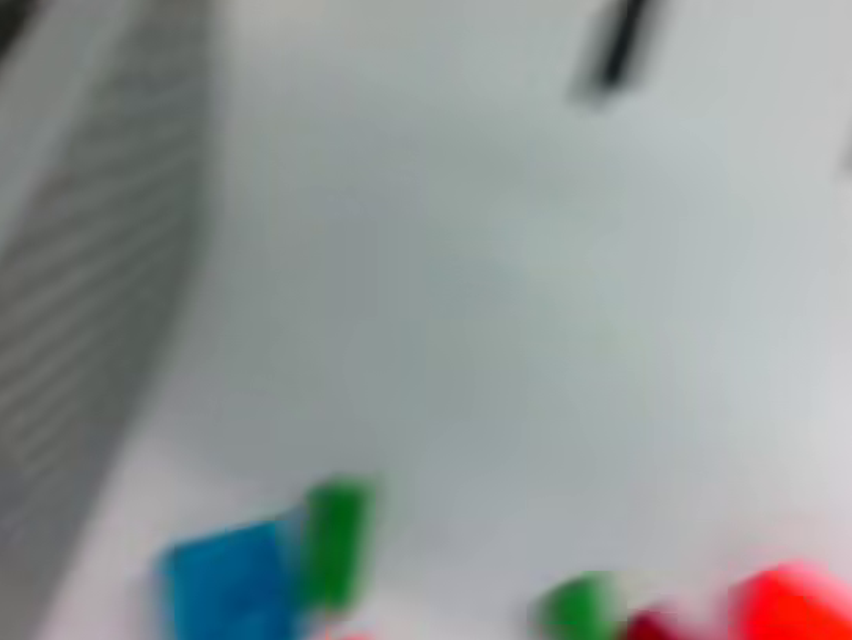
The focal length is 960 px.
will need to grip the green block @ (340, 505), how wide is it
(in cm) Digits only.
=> 1.5
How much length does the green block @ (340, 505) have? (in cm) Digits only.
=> 3.3
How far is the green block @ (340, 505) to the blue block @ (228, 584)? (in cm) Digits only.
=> 3.4
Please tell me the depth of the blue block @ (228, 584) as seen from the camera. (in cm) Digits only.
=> 23.3
